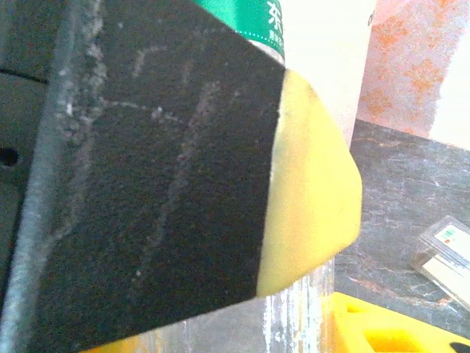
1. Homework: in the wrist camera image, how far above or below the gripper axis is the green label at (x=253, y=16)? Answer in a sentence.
The gripper's vertical error to the green label at (x=253, y=16), expressed in its own frame, is 3.1 inches up.
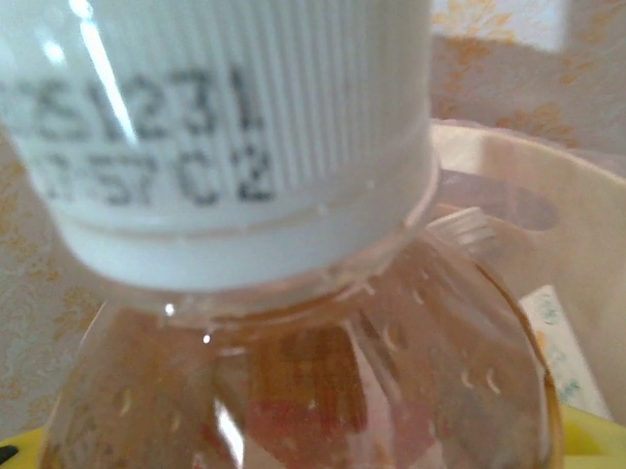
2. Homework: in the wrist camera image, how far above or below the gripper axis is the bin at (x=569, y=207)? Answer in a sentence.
The gripper's vertical error to the bin at (x=569, y=207), expressed in its own frame, is 0.1 inches up.
